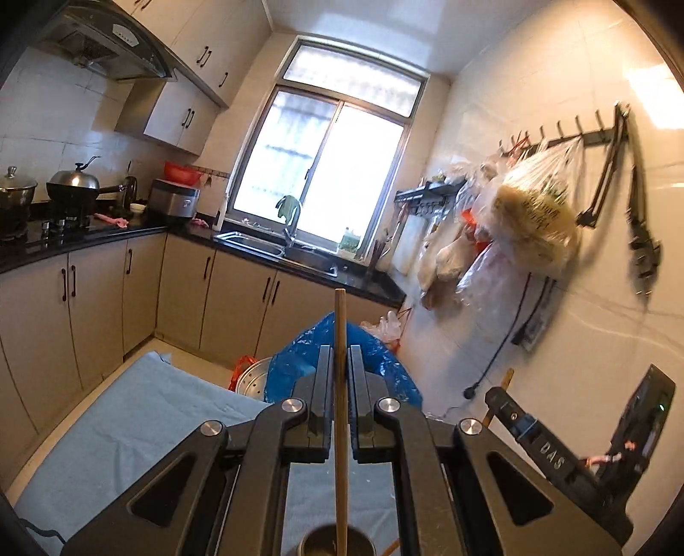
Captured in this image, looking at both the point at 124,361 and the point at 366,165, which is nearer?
the point at 124,361

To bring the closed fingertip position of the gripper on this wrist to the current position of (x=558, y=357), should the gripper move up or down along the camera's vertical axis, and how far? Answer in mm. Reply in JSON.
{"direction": "down", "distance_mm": 117}

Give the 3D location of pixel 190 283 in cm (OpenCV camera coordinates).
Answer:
(-86.7, -0.9, 135.0)

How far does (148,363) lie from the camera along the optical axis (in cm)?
41.7

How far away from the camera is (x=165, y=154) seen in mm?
1479

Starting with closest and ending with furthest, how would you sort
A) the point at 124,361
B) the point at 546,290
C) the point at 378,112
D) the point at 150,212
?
the point at 546,290, the point at 124,361, the point at 150,212, the point at 378,112

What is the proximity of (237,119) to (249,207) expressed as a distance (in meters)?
0.72

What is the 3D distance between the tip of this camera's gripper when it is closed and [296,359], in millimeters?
602

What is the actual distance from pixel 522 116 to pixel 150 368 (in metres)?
1.34

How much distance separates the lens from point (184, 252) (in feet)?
4.27

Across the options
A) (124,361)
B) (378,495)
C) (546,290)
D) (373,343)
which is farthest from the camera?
(124,361)

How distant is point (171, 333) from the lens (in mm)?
1439

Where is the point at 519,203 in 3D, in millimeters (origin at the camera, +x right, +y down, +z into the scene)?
(352, -160, 412)

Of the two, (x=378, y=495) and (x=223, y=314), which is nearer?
(x=378, y=495)

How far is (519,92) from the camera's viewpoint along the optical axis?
652 millimetres

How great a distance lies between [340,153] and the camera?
1.81 m

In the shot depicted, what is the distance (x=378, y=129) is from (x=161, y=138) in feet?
5.10

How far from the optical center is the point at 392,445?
69mm

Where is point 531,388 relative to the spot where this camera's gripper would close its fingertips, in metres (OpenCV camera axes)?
(0.426, 0.198, 0.309)

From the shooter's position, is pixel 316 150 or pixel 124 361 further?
pixel 316 150

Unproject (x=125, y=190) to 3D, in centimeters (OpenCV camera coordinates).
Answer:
(-135.2, -59.2, 115.4)

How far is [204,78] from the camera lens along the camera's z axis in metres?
1.06

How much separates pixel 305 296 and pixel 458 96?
173.0 centimetres

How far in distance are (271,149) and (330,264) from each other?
1053 mm

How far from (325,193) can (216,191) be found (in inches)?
32.77

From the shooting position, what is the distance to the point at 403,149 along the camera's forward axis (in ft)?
5.71

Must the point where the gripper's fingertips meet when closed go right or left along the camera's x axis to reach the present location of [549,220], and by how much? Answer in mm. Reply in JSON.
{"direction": "right", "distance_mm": 413}
